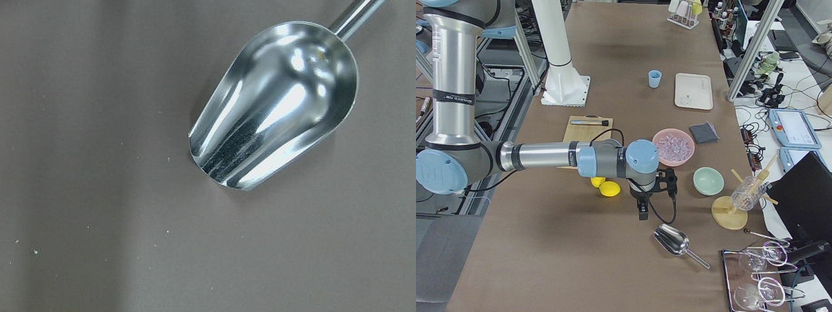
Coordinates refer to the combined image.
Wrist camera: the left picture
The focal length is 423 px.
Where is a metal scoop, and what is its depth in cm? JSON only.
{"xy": [276, 103], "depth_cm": 34.9}
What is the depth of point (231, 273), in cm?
36.8
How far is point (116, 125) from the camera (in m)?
0.378
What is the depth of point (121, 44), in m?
0.381
